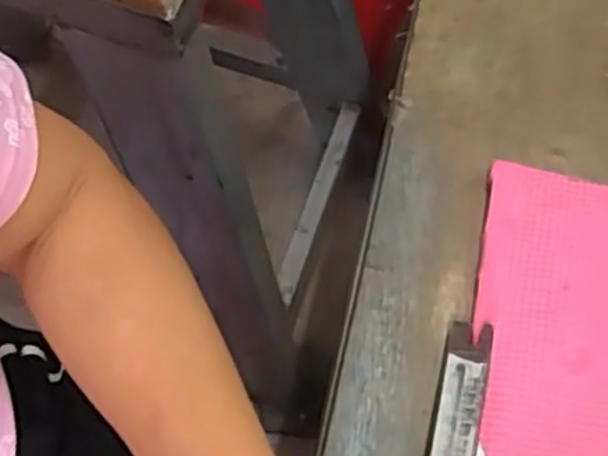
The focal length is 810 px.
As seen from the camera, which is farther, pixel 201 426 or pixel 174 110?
pixel 174 110

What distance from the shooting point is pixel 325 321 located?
115.1cm

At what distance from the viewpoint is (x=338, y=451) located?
38.4 cm

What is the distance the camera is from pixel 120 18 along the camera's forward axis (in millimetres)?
566

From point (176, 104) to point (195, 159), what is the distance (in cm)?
6.3

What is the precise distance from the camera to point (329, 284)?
115.7 centimetres

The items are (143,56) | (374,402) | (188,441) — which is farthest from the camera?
(143,56)

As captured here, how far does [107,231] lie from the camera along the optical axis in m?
0.371

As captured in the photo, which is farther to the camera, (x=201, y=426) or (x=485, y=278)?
(x=485, y=278)

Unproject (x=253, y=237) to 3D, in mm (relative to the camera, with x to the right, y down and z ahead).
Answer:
(-48, 7, 781)

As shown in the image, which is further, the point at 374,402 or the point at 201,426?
the point at 374,402

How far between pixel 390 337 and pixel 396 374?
0.019 m

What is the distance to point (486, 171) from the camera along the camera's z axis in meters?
0.439

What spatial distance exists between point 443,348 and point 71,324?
176 millimetres

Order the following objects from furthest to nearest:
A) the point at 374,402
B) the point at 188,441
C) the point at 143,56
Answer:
1. the point at 143,56
2. the point at 374,402
3. the point at 188,441

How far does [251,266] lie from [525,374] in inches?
18.03

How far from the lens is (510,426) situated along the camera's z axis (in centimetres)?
38.1

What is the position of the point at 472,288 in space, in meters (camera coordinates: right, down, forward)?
(0.087, 0.030, 0.414)

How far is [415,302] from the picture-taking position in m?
0.413

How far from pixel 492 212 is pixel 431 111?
7.6 cm

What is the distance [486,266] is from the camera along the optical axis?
0.410 m

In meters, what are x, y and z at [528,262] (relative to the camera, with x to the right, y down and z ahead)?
(0.115, 0.017, 0.412)

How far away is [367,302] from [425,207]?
0.216 feet
